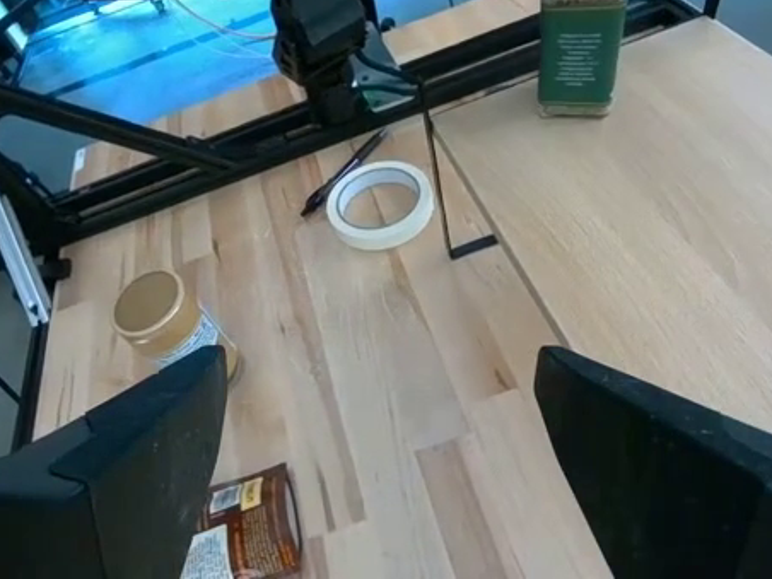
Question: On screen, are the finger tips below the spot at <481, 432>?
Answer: No

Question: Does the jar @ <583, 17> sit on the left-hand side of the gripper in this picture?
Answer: No

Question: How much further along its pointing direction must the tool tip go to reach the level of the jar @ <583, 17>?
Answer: 0.222 m

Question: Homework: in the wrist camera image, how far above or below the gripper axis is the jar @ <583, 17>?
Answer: 0.080 m up

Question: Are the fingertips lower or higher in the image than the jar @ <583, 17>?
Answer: Lower

